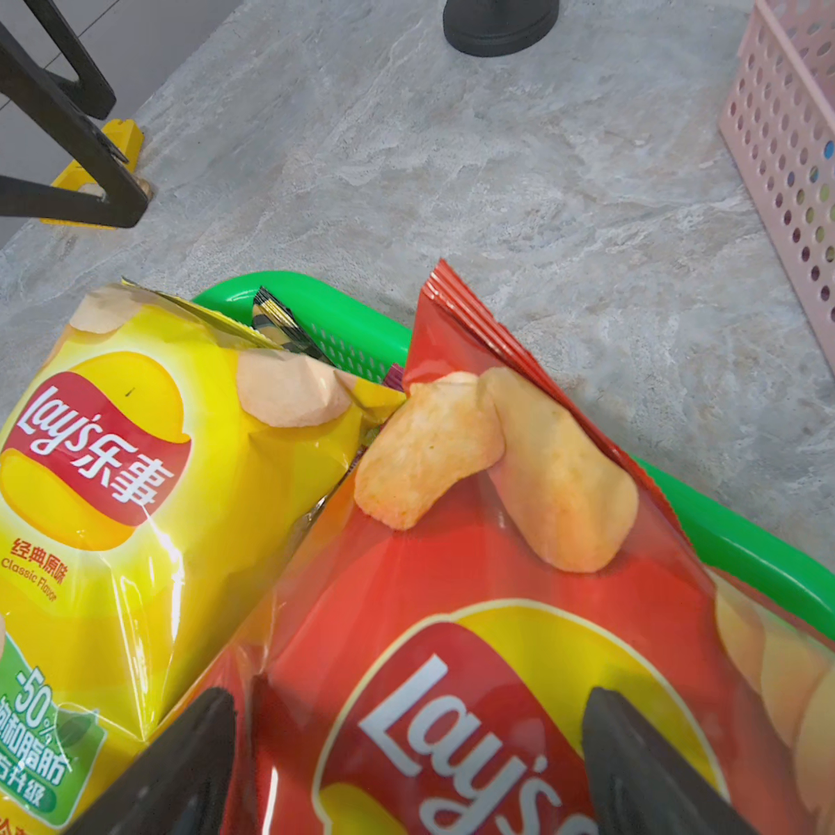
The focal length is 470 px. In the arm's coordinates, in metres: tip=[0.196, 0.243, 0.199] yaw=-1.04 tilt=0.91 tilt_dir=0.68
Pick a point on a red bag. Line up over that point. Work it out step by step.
Red bag: at (482, 579)
Spot straight below the gripper: (412, 708)
Gap right in the picture ≈ 0.016 m
Gap up in the picture ≈ 0.023 m
Picture right, in the arm's axes = (cos(yaw), sin(yaw)) = (cos(-1.04), sin(-1.04)) = (0.506, -0.862)
Picture up, in the arm's axes = (-sin(yaw), cos(yaw)) = (0.862, 0.506)
Move = gap right · picture right + gap up · picture up = 0.016 · (0.506, -0.862) + 0.023 · (0.862, 0.506) = (0.028, -0.002) m
Goal = tip + move = (0.196, 0.243) + (0.028, -0.002) = (0.224, 0.241) m
Distance to move = √(0.028² + (-0.002)²) = 0.028 m
Lined up before moving (within 0.02 m)? 0.028 ≥ 0.02, so no
